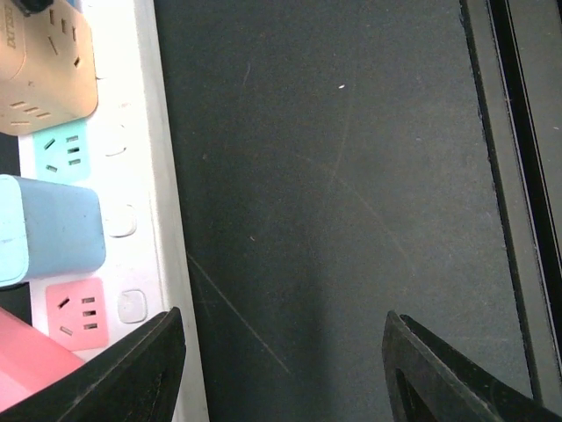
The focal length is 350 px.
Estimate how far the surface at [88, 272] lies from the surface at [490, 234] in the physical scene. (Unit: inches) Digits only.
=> 7.7
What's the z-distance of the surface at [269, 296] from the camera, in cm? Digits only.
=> 18.1
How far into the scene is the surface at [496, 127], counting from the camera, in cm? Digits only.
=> 16.6
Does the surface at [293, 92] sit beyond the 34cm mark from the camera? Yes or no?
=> no
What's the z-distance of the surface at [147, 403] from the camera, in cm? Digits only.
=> 8.1
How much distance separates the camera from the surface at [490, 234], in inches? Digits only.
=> 6.4
